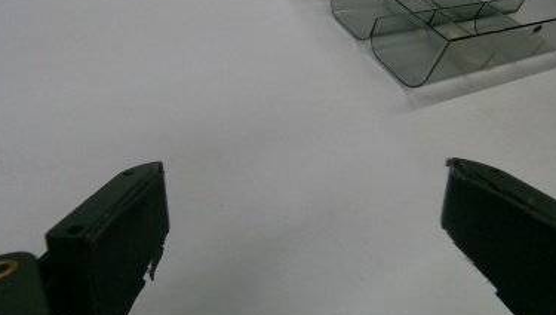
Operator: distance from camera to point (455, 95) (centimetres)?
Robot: 23.7 centimetres, roughly.
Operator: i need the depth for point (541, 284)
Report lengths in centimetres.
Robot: About 6.4 centimetres from the camera.
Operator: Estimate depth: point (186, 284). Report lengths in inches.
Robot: Roughly 5.3 inches.
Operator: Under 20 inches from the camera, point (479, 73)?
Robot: Yes.
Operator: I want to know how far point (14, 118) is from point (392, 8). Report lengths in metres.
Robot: 0.247 metres or so.
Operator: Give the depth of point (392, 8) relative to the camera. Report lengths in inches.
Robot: 8.9 inches or so.
